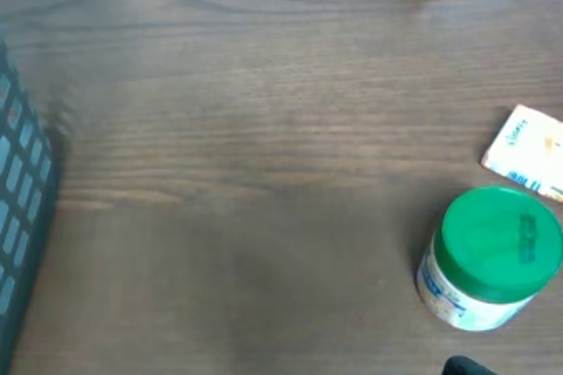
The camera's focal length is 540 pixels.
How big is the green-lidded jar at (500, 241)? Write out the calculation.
True size: about 9.7 cm
Edges: (432, 310), (540, 202)
Size in pixels = sqrt((540 - 432)^2 + (310 - 202)^2) = 153 px
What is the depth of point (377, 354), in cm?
36.6
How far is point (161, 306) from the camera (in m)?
0.409
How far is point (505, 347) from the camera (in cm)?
35.5
